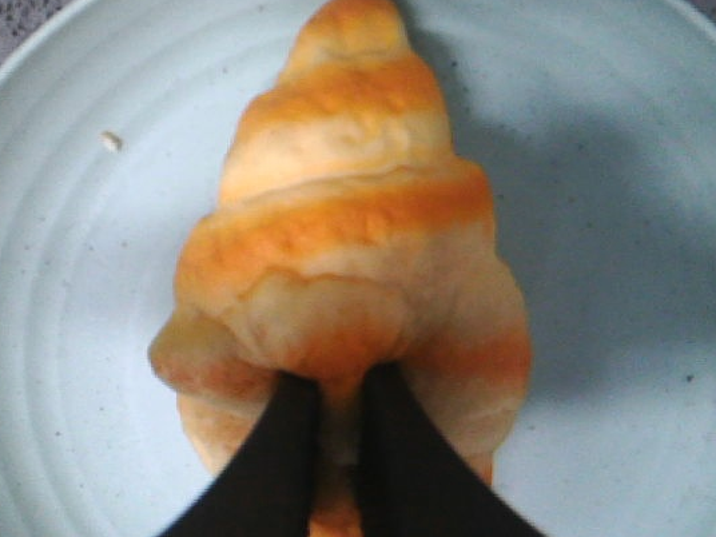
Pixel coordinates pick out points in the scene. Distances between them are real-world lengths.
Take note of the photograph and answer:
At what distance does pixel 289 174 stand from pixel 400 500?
65mm

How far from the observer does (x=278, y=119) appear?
12.1 centimetres

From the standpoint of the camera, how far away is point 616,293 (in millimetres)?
158

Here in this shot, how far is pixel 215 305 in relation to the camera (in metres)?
0.118

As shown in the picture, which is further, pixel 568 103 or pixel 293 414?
pixel 568 103

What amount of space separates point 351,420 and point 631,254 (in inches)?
3.32

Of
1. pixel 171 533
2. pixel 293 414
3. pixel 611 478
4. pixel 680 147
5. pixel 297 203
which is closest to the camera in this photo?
pixel 171 533

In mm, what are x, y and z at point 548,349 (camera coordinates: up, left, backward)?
(-19, -46, -161)

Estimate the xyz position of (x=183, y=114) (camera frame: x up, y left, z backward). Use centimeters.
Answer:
(3.5, 4.0, -14.7)

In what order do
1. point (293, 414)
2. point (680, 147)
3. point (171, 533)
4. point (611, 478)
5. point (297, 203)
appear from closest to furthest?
point (171, 533)
point (293, 414)
point (297, 203)
point (680, 147)
point (611, 478)

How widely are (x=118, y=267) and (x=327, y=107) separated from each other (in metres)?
0.068

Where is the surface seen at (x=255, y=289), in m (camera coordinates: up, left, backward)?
(-0.004, 0.018, -0.114)

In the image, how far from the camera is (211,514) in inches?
2.83

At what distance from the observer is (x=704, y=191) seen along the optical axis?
14.6 centimetres

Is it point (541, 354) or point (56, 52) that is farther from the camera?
point (541, 354)

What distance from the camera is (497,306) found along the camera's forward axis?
4.97 inches

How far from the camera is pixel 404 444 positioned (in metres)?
0.087

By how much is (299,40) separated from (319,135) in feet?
0.078

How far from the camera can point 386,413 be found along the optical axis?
95 mm

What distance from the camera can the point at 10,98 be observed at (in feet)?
0.426

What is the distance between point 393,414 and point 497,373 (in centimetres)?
3.7

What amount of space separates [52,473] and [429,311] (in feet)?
0.347
